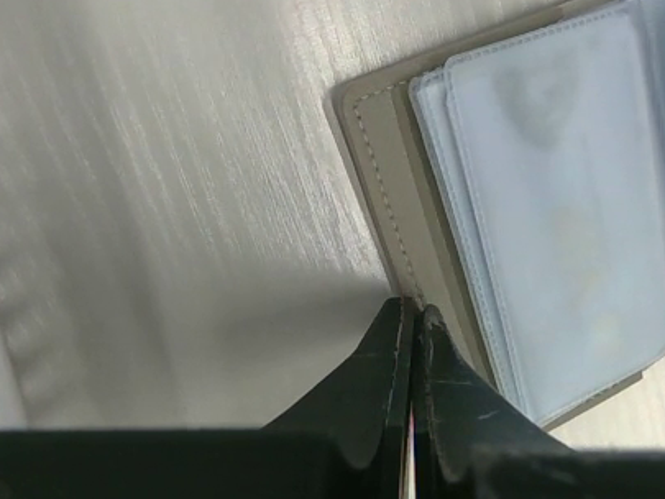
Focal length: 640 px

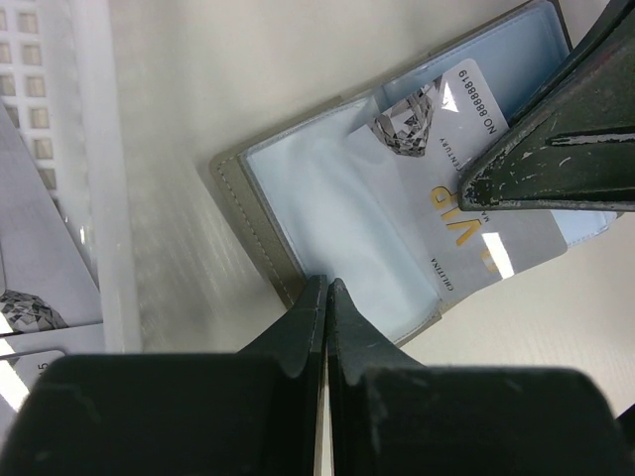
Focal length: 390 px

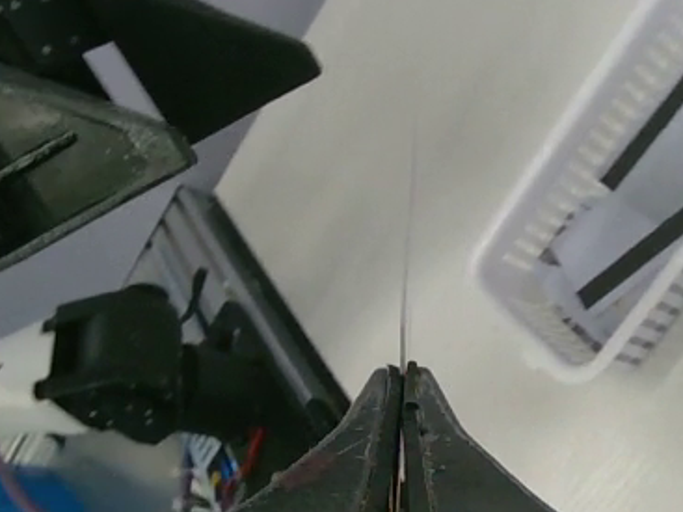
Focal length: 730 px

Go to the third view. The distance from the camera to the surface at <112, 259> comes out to 32.0 inches.
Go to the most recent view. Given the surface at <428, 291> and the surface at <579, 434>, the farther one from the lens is the surface at <428, 291>.
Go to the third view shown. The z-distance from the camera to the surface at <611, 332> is 13.4 inches.
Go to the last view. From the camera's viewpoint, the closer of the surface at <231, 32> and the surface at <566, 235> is the surface at <231, 32>.
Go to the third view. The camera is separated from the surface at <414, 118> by 20.7 inches.
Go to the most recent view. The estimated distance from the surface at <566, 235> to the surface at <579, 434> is 4.1 inches.
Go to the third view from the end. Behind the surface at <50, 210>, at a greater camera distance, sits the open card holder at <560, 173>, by 1.0 inches.
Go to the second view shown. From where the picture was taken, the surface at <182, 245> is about 5.5 inches away.
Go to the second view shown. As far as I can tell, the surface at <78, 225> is 4.9 inches from the camera.
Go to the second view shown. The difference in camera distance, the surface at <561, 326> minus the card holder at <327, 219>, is 2.0 inches.
